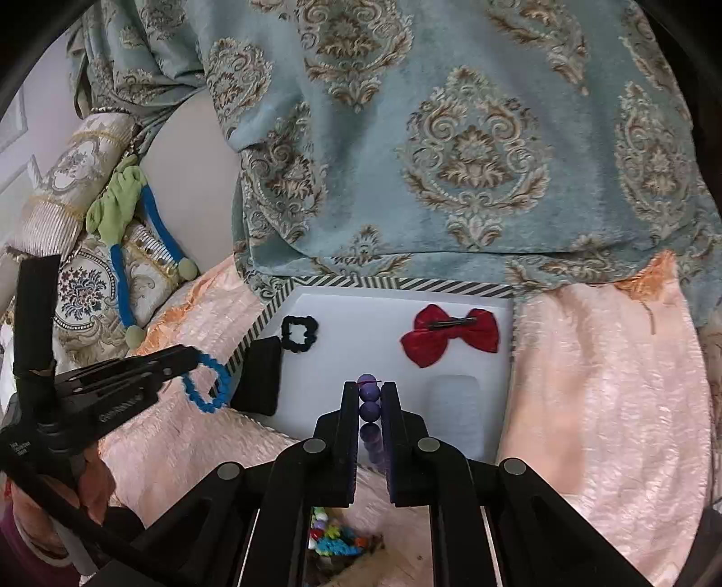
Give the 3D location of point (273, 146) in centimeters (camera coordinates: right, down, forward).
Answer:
(-15.0, -29.0, 38.0)

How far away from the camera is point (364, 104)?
32.3cm

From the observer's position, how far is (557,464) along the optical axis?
0.174 m

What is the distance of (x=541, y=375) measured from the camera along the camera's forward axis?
0.227 m

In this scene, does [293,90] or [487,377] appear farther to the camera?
[293,90]

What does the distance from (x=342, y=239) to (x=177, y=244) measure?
2.099ft

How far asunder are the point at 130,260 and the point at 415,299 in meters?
0.833

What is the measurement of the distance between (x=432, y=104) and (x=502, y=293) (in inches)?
10.80

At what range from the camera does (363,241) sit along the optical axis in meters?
0.429

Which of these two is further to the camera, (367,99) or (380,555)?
(367,99)

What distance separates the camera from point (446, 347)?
29.9cm

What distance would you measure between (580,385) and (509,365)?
8.3cm

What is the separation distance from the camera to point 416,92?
0.948 feet

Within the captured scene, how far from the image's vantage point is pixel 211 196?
56.2 centimetres

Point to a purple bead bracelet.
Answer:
(370, 404)

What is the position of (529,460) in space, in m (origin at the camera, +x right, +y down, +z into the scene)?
(0.140, 0.118, 0.184)

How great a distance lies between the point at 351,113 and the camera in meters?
0.325

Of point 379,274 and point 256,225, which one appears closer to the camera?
point 379,274
